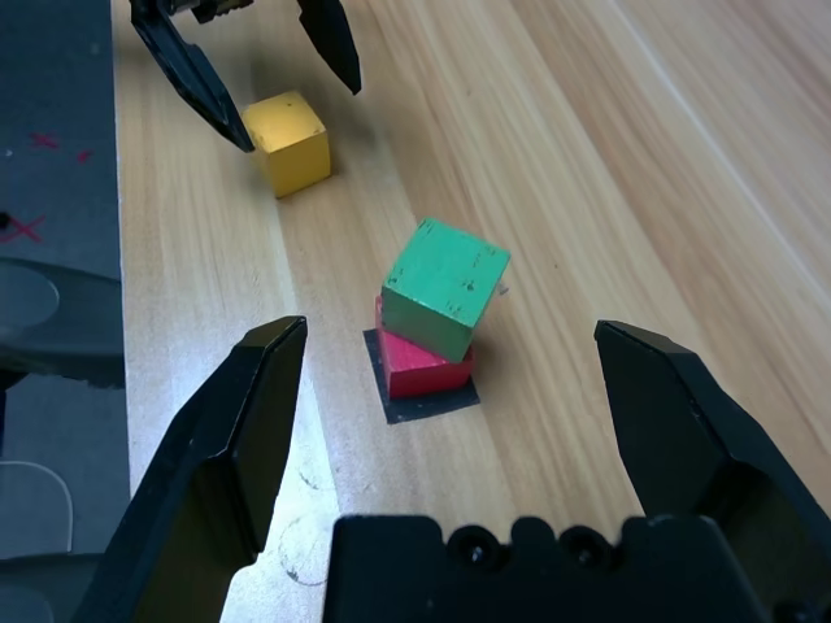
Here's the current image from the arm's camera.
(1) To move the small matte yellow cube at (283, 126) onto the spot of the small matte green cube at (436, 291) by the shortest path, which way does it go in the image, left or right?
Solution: right
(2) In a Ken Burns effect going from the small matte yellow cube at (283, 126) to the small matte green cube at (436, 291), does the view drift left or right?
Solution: right
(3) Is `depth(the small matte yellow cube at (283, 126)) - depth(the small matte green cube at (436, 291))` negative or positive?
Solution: positive
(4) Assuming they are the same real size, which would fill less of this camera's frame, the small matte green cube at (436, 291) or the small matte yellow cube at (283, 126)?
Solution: the small matte yellow cube
